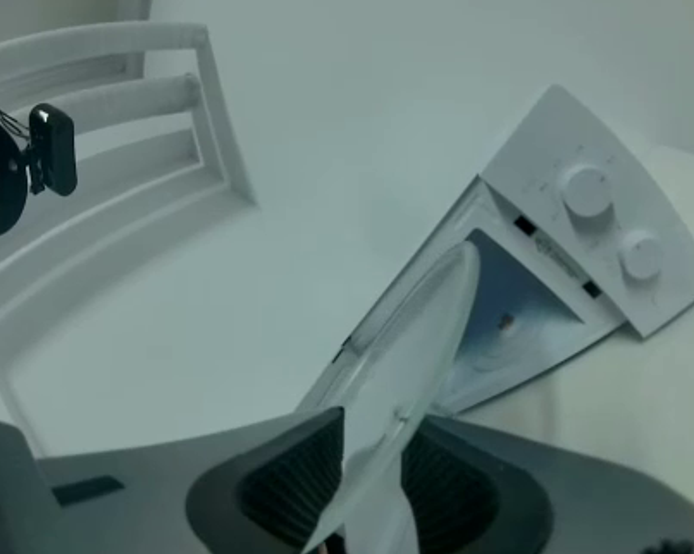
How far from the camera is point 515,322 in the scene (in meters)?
0.386

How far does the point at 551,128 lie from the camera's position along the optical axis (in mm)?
140

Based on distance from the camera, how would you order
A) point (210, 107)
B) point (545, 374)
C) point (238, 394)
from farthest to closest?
point (210, 107) > point (238, 394) > point (545, 374)

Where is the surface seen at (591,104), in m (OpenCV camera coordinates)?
(0.456, -0.341, 0.317)

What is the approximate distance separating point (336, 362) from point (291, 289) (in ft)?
1.453

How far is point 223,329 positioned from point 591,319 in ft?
2.443

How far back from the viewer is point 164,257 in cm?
71.4

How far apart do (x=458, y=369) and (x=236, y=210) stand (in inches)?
35.40

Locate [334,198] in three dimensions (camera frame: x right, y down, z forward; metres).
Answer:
(-0.038, -0.235, 0.766)

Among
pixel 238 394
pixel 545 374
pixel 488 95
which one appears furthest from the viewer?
pixel 238 394

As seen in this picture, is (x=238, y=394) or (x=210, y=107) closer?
(x=238, y=394)

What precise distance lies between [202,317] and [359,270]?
490 millimetres

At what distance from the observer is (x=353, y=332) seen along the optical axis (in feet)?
1.350

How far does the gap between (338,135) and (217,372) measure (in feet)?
2.209

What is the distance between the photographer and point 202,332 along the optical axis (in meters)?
0.625

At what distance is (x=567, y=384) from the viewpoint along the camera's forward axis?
244 millimetres

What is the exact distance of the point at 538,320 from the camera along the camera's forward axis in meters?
0.330

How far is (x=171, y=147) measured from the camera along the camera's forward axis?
0.926 m

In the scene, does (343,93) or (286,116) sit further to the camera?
(286,116)

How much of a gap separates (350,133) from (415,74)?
0.219m

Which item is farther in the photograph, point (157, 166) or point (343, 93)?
point (157, 166)

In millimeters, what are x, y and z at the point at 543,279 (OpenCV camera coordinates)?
(207, 2, 230)

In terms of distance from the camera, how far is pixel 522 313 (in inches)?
14.95
